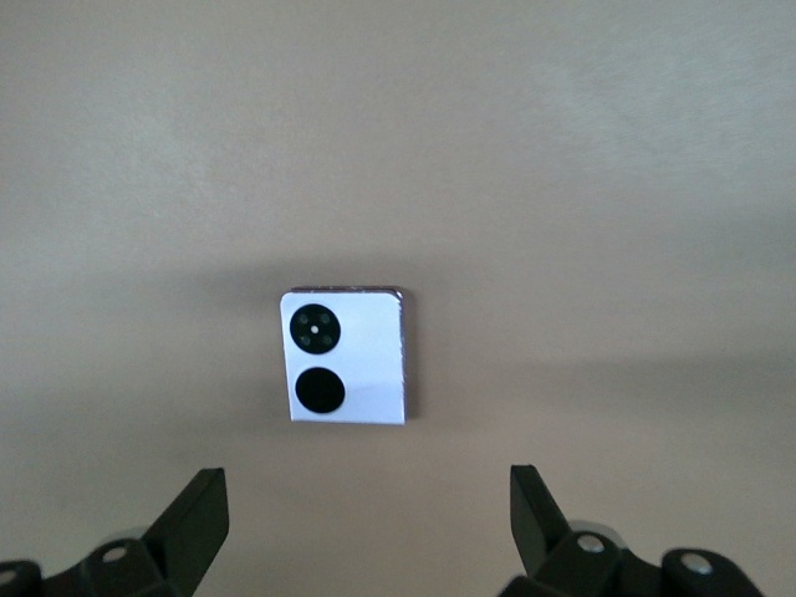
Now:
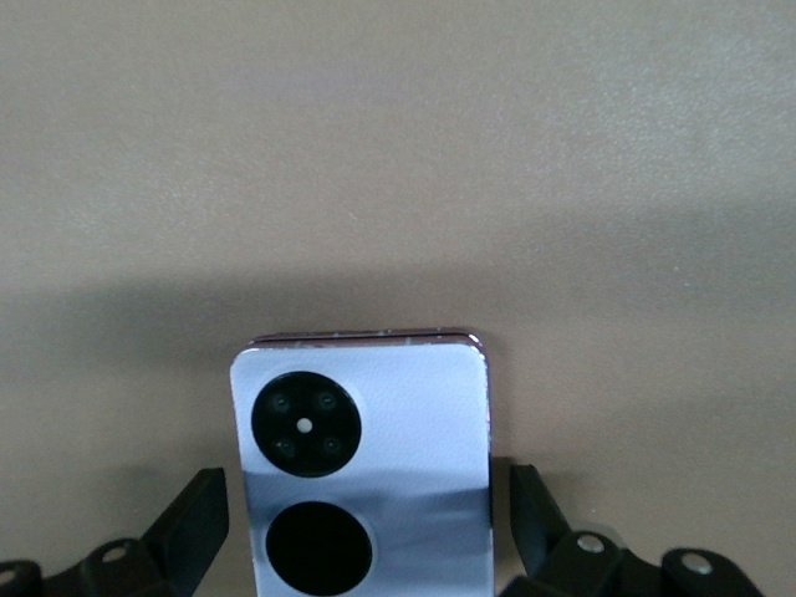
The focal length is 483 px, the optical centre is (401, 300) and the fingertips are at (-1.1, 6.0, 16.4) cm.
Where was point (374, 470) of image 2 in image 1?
[346, 353]
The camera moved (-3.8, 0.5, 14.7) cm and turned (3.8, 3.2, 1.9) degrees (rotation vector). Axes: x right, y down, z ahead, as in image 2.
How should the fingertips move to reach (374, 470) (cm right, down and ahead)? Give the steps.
Match in image 1: (346, 353)
Lens distortion: small
Corrected for the turn = (346, 353) rotated by (-3.8, -3.2, -1.9) degrees = (320, 389)
Shift in y = 389 - 470 = -81 px
Pixels from centre = 389 - 300 = 89 px
Depth = (focal length * move down - pixels from centre * move ahead) / shift = (483 * 0.5 - 89 * 14.7) / (-81) = (241.5 - 1308.3) / (-81) = -1066.8 / (-81) = 13.2 cm
Right of the camera = (x - centre x) * depth / focal length = (374 - 401) * 13.2 / 483 = -0.7 cm
Down from the camera = (y - centre y) * depth / focal length = (470 - 300) * 13.2 / 483 = 4.6 cm
From the fingertips = (right, down, depth) - fingertips = (-0.7, 4.6, 13.2) - (-1.1, 6.0, 16.4) = (0.4, -1.4, -3.2) cm
Between the fingers? maybe
